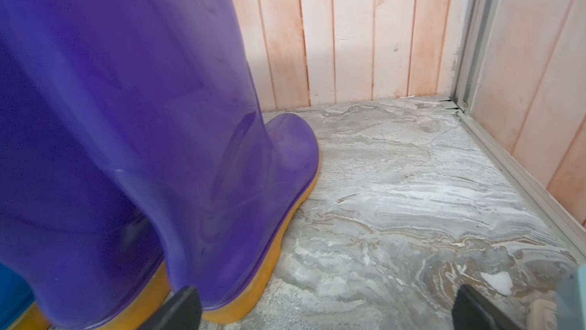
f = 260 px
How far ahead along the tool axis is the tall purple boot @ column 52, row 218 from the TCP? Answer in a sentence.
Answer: Projected onto the approach axis, the distance from the fingertips to the tall purple boot @ column 52, row 218 comes to 5.3 cm.
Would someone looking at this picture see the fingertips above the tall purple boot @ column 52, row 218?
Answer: No.
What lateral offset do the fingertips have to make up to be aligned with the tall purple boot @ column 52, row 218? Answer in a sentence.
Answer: The lateral shift required before the jaws line up with the tall purple boot @ column 52, row 218 is 15.7 cm to the left.
